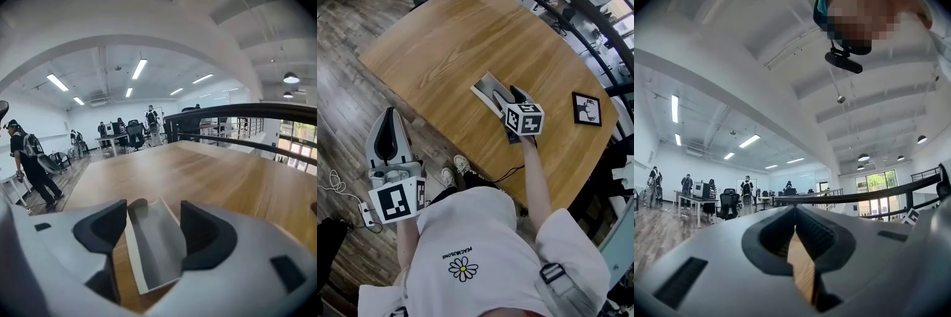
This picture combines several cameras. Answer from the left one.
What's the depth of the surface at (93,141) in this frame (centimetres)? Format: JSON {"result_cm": 483.4}
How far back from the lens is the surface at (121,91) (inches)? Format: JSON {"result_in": 176.7}
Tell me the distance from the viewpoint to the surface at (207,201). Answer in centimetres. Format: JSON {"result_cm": 20.0}
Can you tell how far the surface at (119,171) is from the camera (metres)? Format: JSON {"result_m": 0.399}
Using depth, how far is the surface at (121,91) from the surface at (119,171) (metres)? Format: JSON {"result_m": 6.038}
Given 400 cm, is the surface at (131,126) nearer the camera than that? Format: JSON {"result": true}
